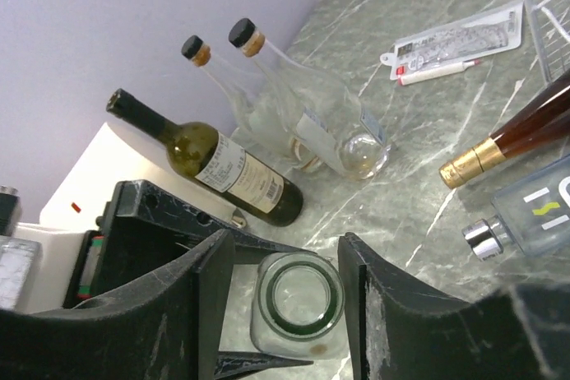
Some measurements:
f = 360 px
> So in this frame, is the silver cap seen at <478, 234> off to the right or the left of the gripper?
right
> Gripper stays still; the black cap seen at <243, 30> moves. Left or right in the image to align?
right
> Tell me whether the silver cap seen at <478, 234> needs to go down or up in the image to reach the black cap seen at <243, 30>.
up
